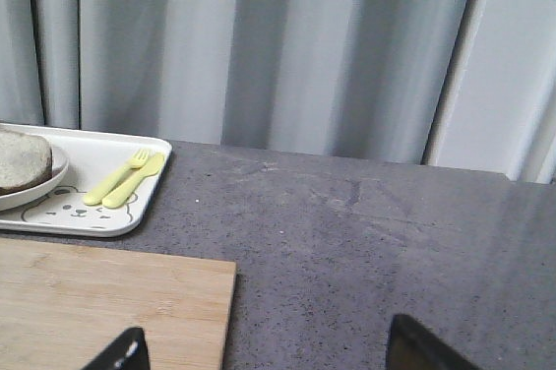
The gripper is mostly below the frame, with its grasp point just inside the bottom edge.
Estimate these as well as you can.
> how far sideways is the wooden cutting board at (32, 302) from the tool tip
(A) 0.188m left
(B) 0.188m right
A
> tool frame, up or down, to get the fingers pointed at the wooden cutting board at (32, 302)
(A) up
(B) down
B
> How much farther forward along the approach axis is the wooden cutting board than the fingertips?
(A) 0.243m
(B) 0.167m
A
